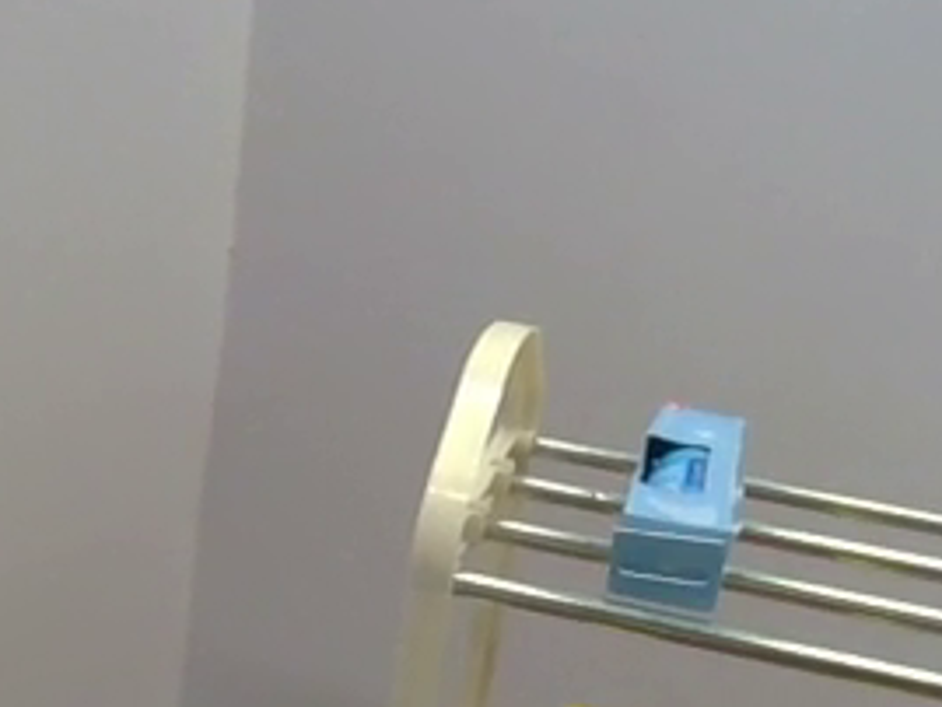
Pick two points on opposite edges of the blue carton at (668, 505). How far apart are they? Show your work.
Real span ≈ 3.9 cm
Opposite edges: (626, 495), (735, 522)
Apparent span = √((735 − 626)² + (522 − 495)²) = 112 px
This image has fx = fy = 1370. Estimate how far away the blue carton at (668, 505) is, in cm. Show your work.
Depth = focal length × real span / apparent span = 1370 × 3.9 / 112 = 47.7 cm
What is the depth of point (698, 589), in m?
0.465
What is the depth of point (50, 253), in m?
0.580
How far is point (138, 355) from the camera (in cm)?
70.2
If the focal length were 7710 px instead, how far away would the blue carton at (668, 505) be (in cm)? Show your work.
Depth = focal length × real span / apparent span = 7710 × 3.9 / 112 = 268.5 cm
